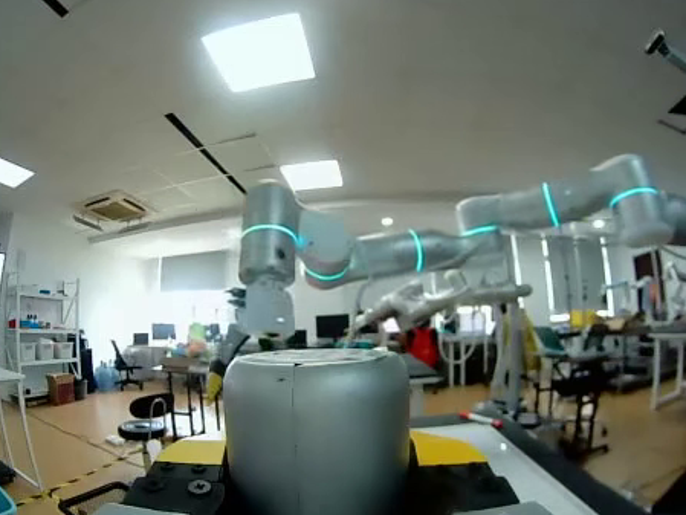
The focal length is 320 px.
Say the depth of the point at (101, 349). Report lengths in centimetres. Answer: 411.0 cm
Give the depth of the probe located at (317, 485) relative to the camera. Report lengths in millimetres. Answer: 64 mm
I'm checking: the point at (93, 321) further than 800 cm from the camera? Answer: nope
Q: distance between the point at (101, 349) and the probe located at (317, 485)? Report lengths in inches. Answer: 230.0 in
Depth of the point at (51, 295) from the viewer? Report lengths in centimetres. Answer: 312.3 cm
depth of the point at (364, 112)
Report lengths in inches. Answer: 96.9 in
